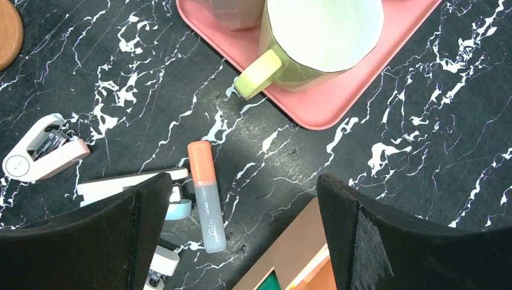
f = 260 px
[request] What is the fingertip distance to the light orange coaster @ (15, 36), in m? No need to be exact.
[reply] Something like 0.29 m.
[request] Is the gripper's aim off the yellow-green cup @ (320, 33) by no more than 0.05 m?
[reply] No
[request] I want to know the distance between the gripper fingertips and the stapler @ (47, 151). [m] No need to be exact.
[reply] About 0.22 m straight-line.
